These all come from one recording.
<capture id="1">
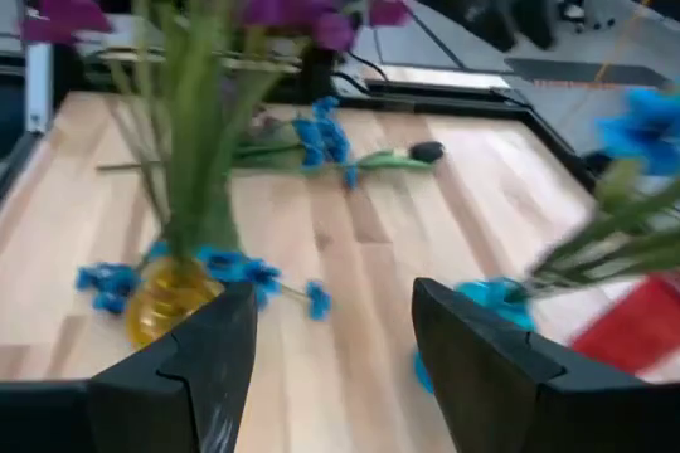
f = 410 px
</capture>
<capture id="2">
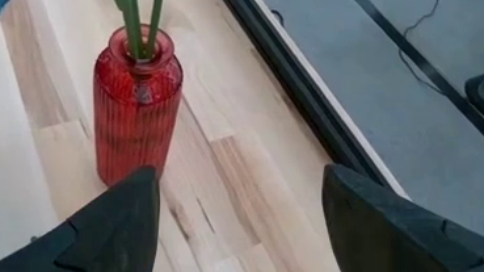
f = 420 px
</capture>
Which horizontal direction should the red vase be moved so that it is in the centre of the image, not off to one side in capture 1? left
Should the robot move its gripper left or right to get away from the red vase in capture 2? right
